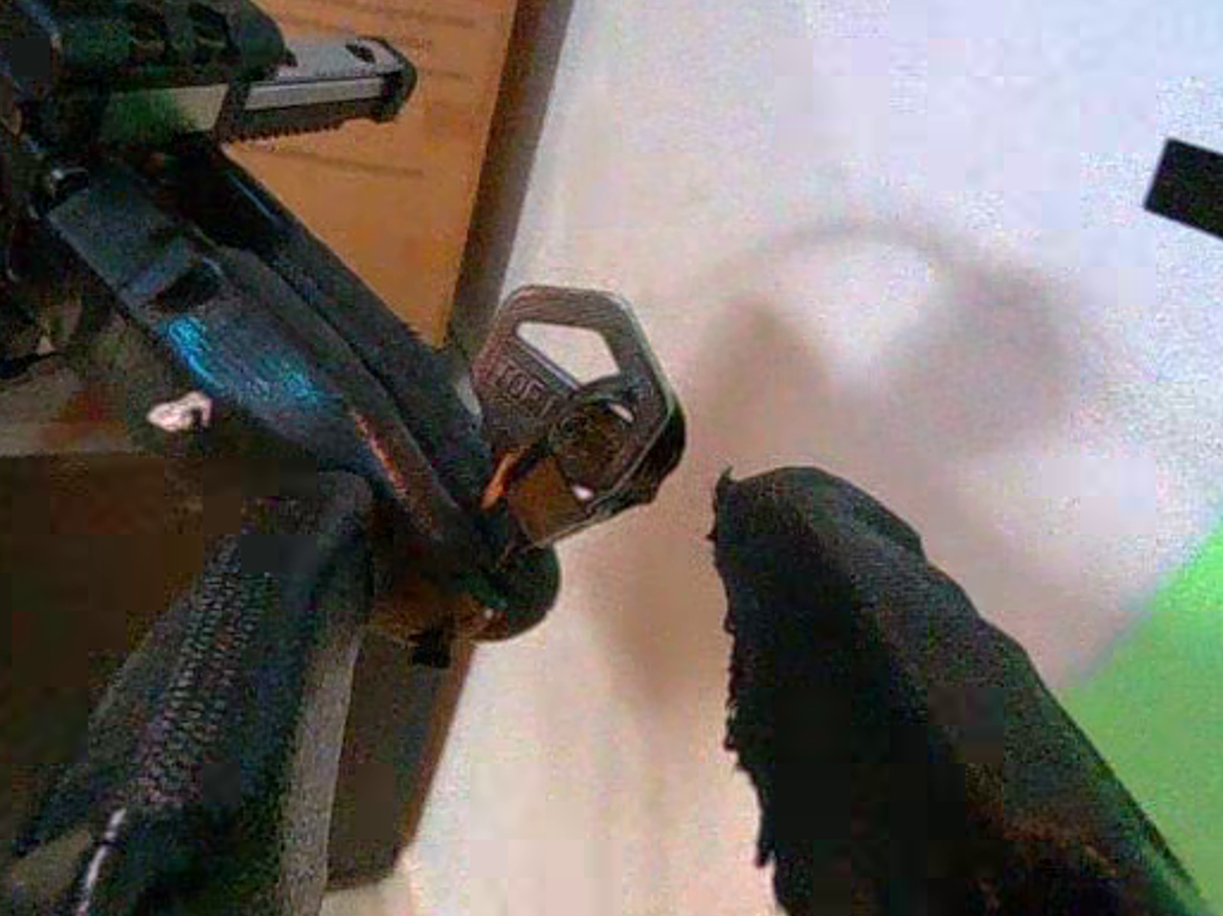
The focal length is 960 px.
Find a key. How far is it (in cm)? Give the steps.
Location: (590, 449)
Endpoints: (571, 289), (587, 525)
Apparent size = sqrt((587 - 571)^2 + (525 - 289)^2) = 237 px
Actual size ≈ 2.4 cm
Depth = focal length * actual size / apparent size = 960 * 2.4 / 237 = 9.7 cm
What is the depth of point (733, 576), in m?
0.098
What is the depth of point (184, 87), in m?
0.118
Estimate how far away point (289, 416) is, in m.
0.102
